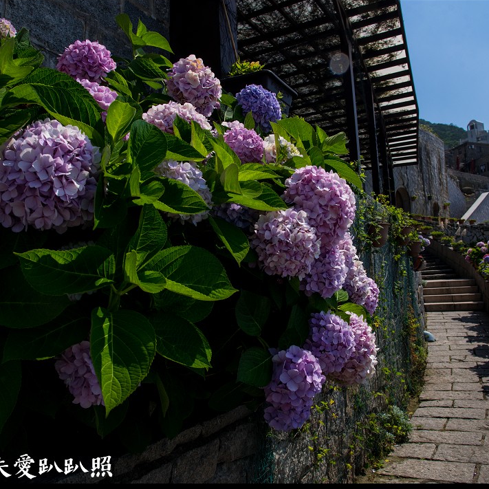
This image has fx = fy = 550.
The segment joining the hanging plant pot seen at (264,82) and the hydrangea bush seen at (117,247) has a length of 1.46 m.
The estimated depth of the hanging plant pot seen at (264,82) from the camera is 2.54 m.
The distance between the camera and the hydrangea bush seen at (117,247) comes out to 1.34 m.
